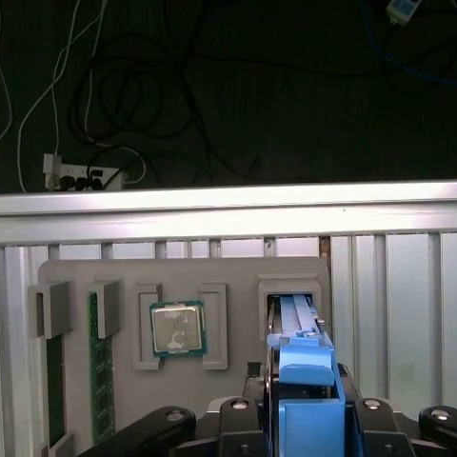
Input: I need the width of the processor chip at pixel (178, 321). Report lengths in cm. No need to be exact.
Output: 3 centimeters
